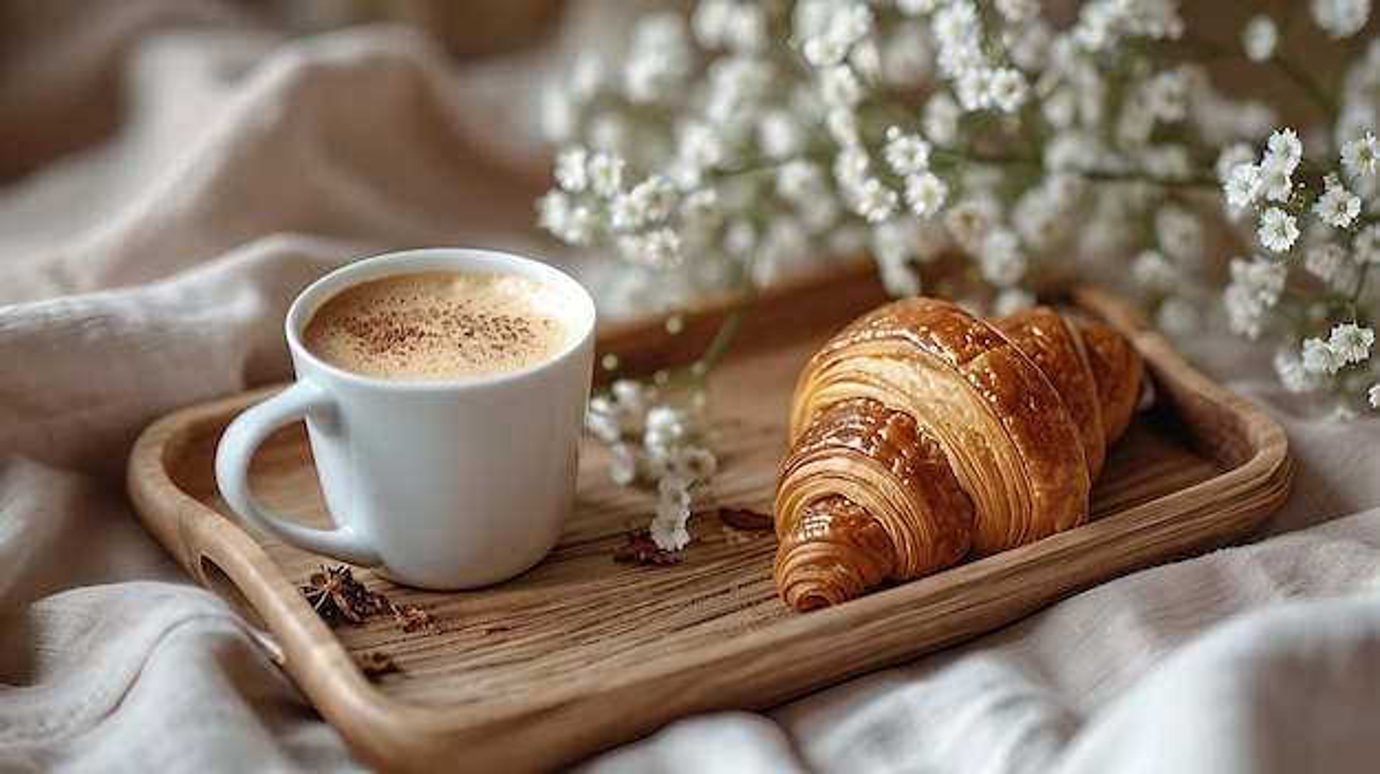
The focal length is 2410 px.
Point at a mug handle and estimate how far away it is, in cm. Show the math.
Position in the image: (250, 444)
Edges: (252, 406), (318, 552)
Apparent span = √((318 − 252)² + (552 − 406)²) = 160 px
Real span ≈ 4.4 cm
Distance from the camera = focal length × real span ÷ apparent span = 2410 × 4.4 ÷ 160 = 66.3 cm
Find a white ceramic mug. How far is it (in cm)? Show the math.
Position in the image: (428, 444)
Edges: (221, 488), (583, 413)
Apparent span = √((583 − 221)² + (488 − 413)²) = 370 px
Real span ≈ 10.4 cm
Distance from the camera = focal length × real span ÷ apparent span = 2410 × 10.4 ÷ 370 = 67.7 cm
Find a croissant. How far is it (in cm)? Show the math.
Position in the image: (944, 444)
Edges: (777, 532), (1129, 342)
Apparent span = √((1129 − 777)² + (532 − 342)²) = 400 px
Real span ≈ 11.5 cm
Distance from the camera = focal length × real span ÷ apparent span = 2410 × 11.5 ÷ 400 = 69.3 cm
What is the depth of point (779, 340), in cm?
85.5
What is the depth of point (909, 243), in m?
0.83
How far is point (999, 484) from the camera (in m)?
0.69
